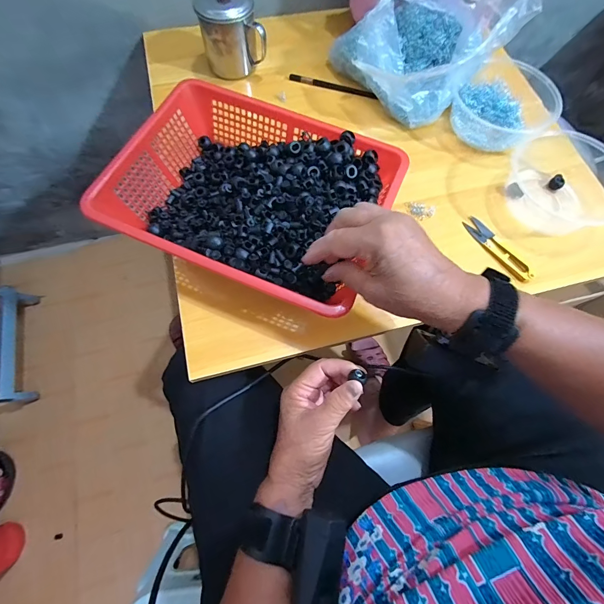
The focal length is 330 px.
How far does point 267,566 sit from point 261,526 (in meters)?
0.027

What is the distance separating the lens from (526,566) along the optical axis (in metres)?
0.189

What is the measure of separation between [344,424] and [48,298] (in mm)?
881

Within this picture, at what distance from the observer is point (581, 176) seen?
47.1 centimetres

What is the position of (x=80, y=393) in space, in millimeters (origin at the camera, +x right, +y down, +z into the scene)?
(-535, 221, 788)

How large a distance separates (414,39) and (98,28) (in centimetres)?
51.5

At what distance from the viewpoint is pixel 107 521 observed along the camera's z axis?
713mm

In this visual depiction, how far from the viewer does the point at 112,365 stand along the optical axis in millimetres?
862

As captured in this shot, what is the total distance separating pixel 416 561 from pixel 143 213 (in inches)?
17.27

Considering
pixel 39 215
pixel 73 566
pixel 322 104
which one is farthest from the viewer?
pixel 39 215

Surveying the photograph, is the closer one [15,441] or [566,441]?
[566,441]

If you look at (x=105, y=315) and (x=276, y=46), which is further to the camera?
(x=105, y=315)

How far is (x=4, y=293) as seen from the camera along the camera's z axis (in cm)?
83.1

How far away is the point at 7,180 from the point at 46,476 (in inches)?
26.12

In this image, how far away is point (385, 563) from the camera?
25.2cm

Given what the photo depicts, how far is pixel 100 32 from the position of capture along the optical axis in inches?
21.50

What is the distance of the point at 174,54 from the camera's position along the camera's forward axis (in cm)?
52.9

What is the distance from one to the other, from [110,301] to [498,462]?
98.7 centimetres

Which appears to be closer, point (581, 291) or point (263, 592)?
point (263, 592)

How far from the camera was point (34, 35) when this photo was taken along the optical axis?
52.2 cm

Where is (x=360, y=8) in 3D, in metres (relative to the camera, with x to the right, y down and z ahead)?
(0.095, -0.476, 0.530)

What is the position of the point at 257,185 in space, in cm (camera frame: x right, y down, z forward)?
(-4.9, -12.9, 36.0)

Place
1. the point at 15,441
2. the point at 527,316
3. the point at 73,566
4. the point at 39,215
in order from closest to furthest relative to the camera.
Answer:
the point at 527,316, the point at 73,566, the point at 15,441, the point at 39,215
